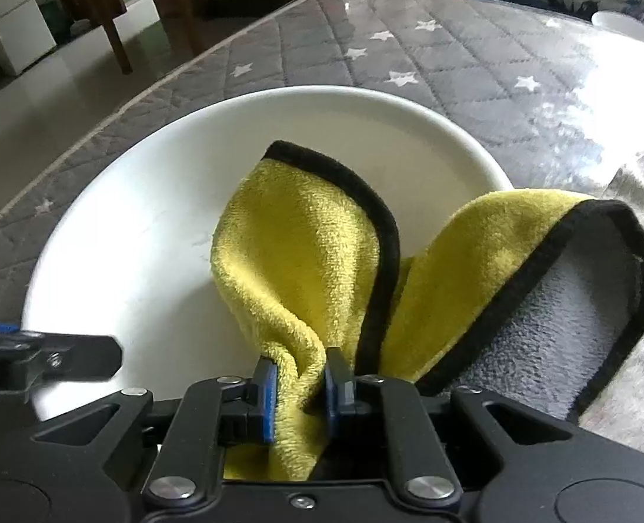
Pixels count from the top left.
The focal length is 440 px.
For this photo, is the spot at (394, 148) or the spot at (68, 424) closer to the camera? spot at (68, 424)
Give the depth of the spot at (306, 409) relative to the camera. Answer in millimeters. Digits only. 124
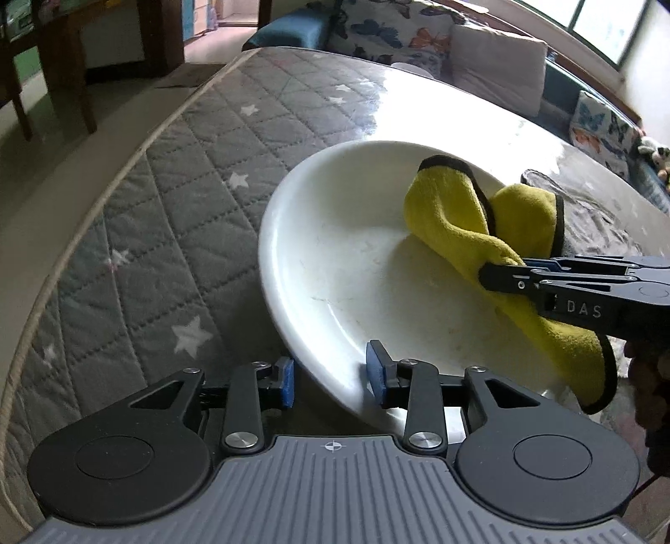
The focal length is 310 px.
For this photo, is the spot at (584, 280) or the spot at (516, 457) closer to the camera? spot at (516, 457)
Give the depth of the spot at (442, 168) relative to the camera. Answer in millimeters. Digits only. 214
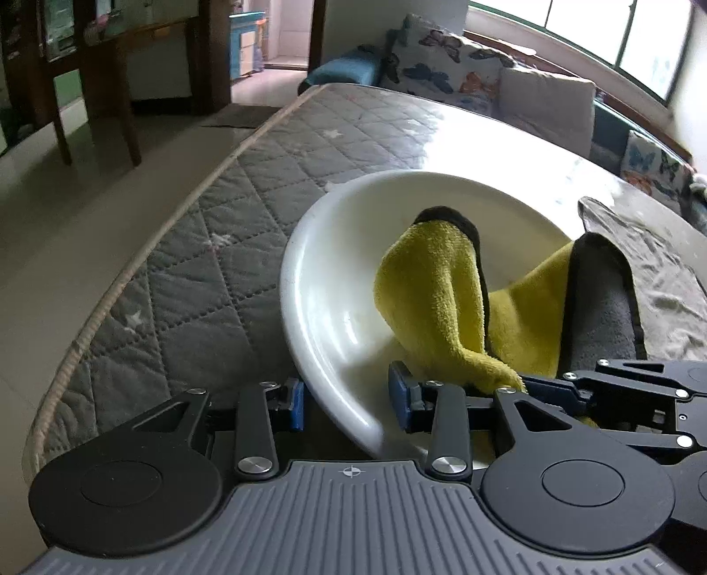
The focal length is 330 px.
For this photo, is the spot at (154, 348) or the spot at (332, 22) closer to the camera? spot at (154, 348)
Give the depth of the spot at (174, 184) relative to the camera. Answer in millimeters. Digits only. 1409
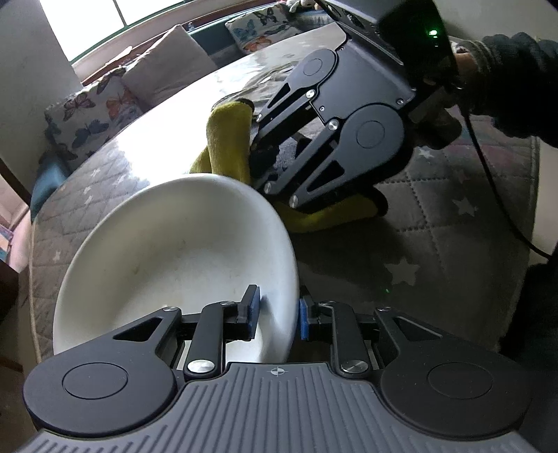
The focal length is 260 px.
For this photo, is the spot at (355, 274) or the spot at (152, 315) closer to the camera? spot at (152, 315)
Give the depth of the spot at (384, 103) relative to the camera. Answer in millimeters. Digits only. 132
